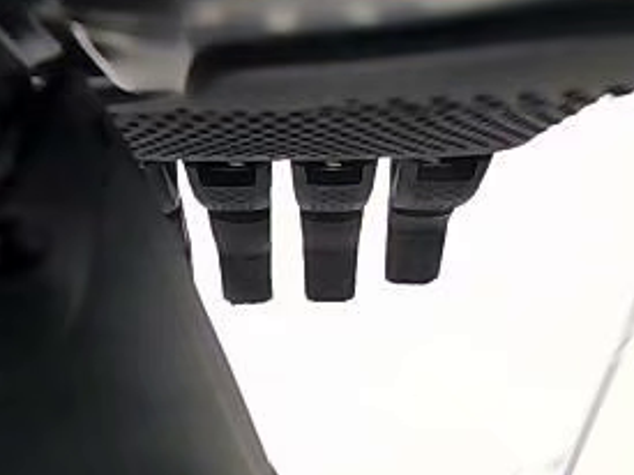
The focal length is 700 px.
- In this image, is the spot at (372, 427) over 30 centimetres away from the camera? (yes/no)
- yes
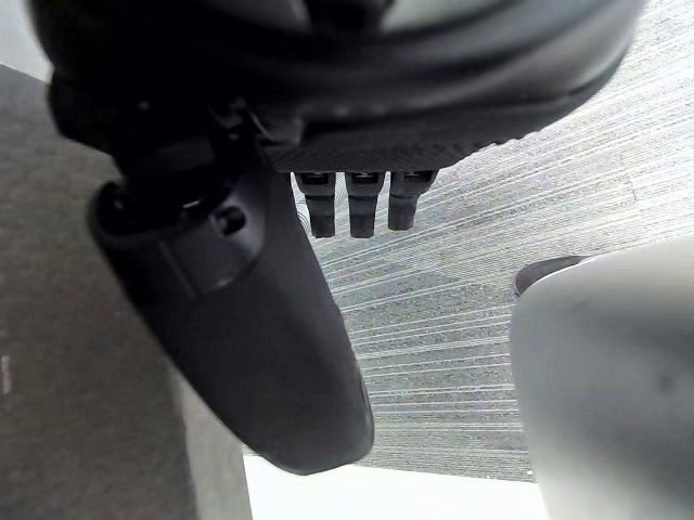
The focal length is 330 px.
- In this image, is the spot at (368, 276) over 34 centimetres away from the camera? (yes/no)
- yes
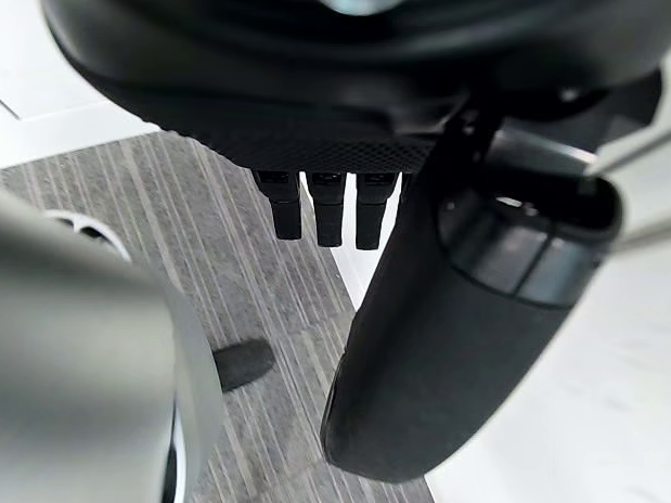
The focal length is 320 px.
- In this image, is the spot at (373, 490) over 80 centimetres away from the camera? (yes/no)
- no
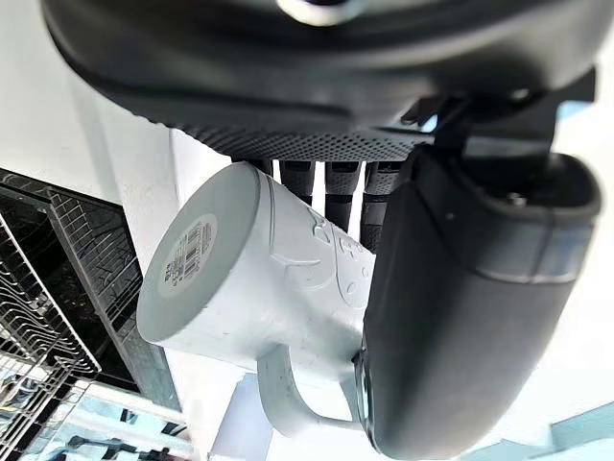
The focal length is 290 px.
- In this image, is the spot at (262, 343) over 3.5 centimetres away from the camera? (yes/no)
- yes
